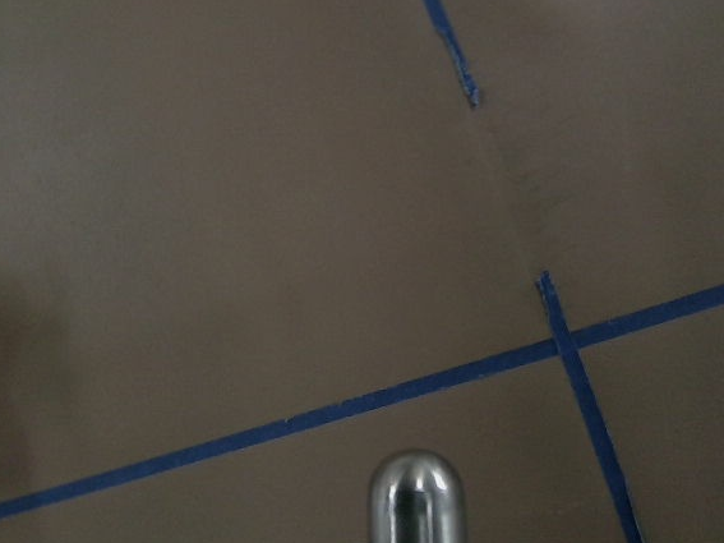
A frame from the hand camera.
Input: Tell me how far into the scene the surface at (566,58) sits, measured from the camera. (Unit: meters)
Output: 0.337 m
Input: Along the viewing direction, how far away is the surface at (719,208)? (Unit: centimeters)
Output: 30.8 cm
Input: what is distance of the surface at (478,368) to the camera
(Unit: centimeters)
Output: 31.9 cm
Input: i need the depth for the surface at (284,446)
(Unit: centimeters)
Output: 33.2 cm
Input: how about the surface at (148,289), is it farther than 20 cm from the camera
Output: yes
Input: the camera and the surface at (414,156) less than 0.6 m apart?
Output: yes
